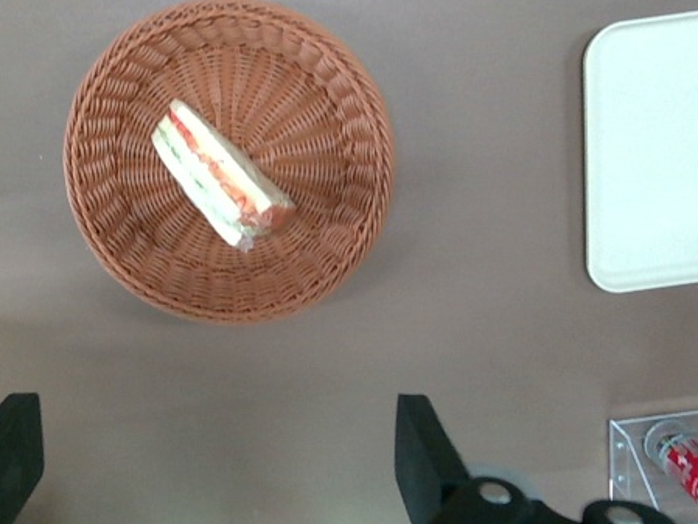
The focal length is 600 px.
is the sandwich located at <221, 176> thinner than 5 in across yes
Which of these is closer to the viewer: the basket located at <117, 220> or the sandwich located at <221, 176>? the sandwich
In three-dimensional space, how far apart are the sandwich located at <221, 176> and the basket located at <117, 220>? 13.5 cm
